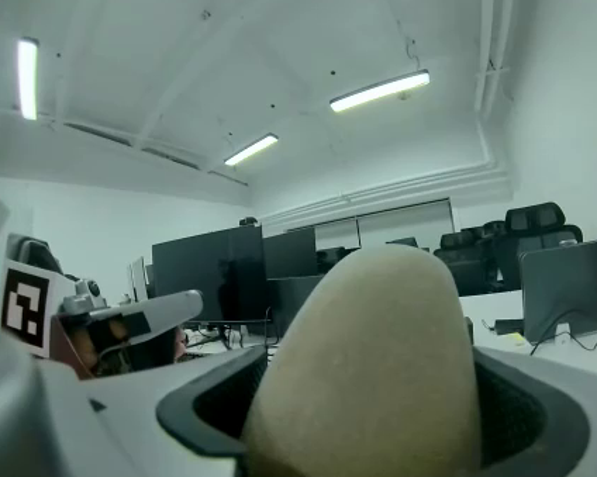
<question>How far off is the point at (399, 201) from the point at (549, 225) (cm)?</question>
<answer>288.1 cm</answer>
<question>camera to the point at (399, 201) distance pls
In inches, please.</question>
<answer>134.9 in</answer>
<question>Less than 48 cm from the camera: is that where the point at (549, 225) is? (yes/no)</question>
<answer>no</answer>
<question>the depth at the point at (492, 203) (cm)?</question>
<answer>232.2 cm</answer>
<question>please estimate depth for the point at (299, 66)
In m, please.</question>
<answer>2.295 m</answer>
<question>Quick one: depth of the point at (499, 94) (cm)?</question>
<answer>172.5 cm</answer>
